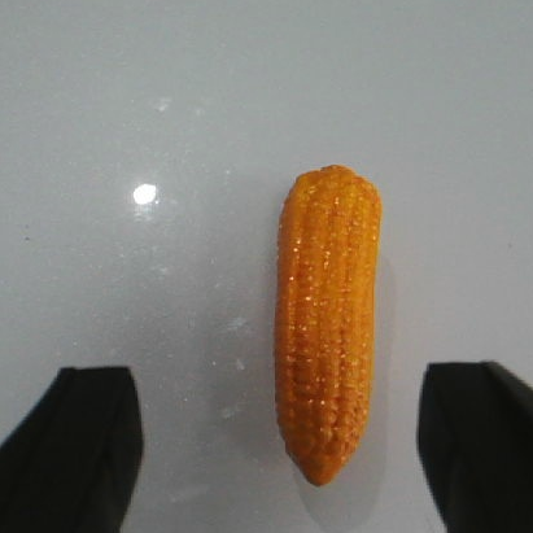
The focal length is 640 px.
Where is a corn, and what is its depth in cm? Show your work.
Location: (330, 219)
Edges: (317, 484), (332, 167)
Apparent span = sqrt((332 - 317)^2 + (484 - 167)^2) = 317 px
Physical span ≈ 13.6 cm
Distance = focal length * physical span / apparent span = 640 * 13.6 / 317 = 27.5 cm
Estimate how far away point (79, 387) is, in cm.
10.1
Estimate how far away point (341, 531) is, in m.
0.26
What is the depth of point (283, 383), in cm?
25.9
